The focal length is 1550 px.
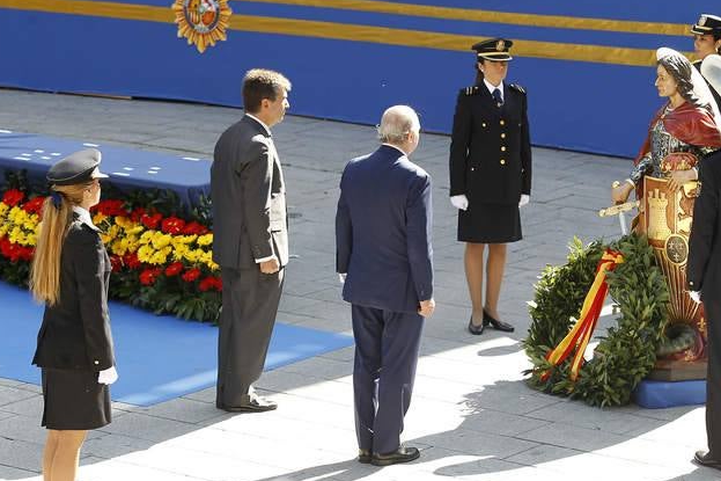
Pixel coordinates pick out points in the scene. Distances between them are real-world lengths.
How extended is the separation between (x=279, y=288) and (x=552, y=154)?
8.57m

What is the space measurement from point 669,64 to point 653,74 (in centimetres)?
766

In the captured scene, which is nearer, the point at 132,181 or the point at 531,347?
the point at 531,347

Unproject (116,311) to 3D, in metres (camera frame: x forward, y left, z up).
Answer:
(11.42, 1.79, -0.52)

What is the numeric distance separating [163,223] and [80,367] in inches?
181

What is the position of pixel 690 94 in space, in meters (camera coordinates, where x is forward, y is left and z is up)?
(8.76, -1.87, 0.83)

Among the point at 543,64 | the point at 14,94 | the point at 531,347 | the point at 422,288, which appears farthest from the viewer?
the point at 14,94

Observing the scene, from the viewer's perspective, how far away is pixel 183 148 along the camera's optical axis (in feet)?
57.1

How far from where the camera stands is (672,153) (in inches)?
348

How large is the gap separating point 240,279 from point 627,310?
7.35 ft

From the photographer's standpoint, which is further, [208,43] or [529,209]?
[208,43]

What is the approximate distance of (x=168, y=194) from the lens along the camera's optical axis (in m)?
11.5

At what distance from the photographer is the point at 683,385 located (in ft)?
29.2

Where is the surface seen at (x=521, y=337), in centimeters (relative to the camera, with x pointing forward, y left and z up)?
(1053, -109, -66)

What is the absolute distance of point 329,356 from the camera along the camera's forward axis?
33.2ft

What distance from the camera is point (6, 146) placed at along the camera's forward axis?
508 inches

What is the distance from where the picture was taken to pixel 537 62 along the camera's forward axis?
17.2m

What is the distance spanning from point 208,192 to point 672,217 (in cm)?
391

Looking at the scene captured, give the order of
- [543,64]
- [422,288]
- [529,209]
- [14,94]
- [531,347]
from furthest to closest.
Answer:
1. [14,94]
2. [543,64]
3. [529,209]
4. [531,347]
5. [422,288]

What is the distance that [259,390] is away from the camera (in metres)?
9.39

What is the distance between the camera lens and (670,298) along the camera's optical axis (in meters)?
8.99

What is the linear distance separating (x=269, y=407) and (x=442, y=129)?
9.53 m

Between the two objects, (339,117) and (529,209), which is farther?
(339,117)
